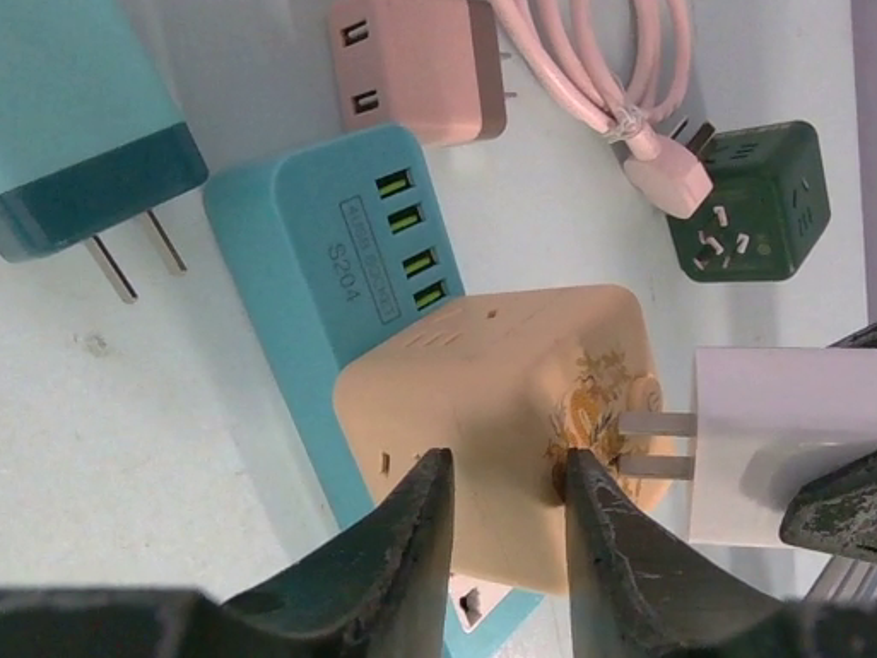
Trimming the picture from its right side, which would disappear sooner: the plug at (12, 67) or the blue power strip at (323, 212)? the blue power strip
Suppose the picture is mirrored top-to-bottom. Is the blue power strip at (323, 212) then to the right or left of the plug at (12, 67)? right
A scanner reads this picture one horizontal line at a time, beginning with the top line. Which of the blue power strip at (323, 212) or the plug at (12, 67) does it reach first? the plug
